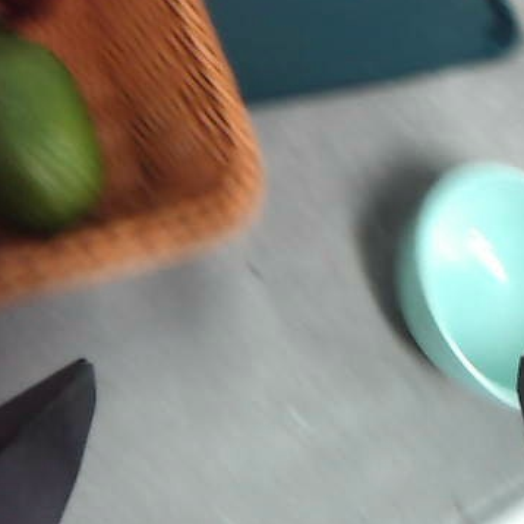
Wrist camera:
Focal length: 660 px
Q1. Which vertical edge of the picture, right or left, is nearest to the wicker basket at (x=183, y=82)?
A1. left

Q2. Is the statement 'the avocado is to the left of the gripper, as the camera sees it' false or true?
A2. true

Q3. Would you need to add to the avocado's x-coordinate to reach the centre's x?
A3. yes

